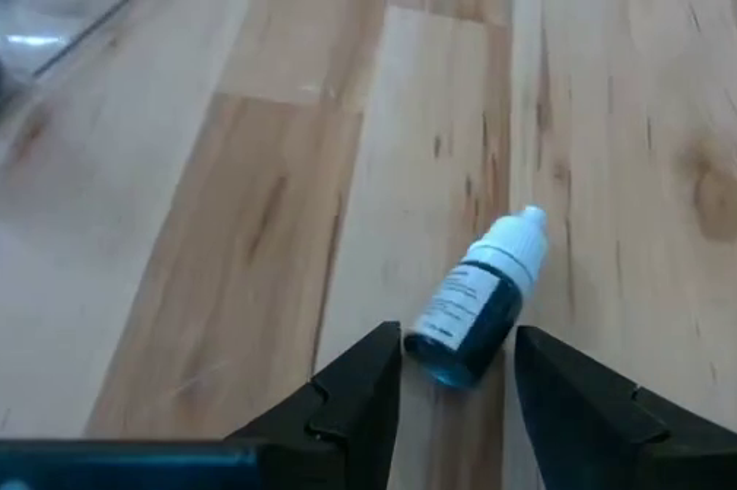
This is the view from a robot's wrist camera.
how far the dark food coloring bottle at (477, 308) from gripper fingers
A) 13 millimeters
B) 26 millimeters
A

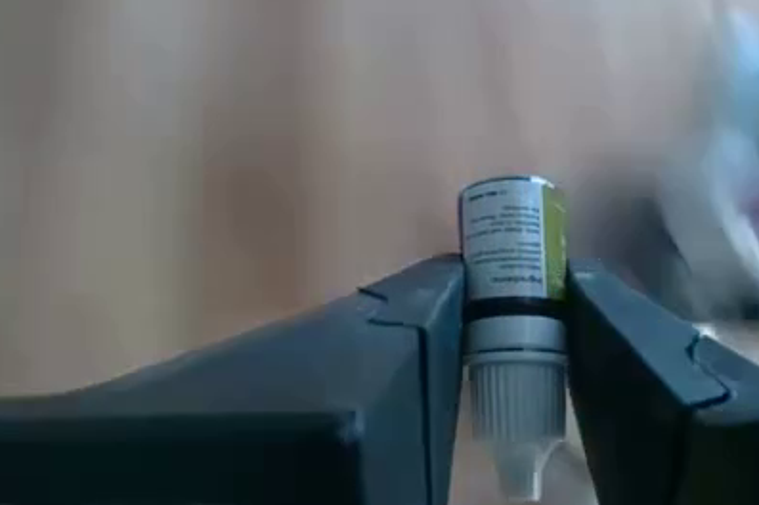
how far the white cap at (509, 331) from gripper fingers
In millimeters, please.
16 millimeters.

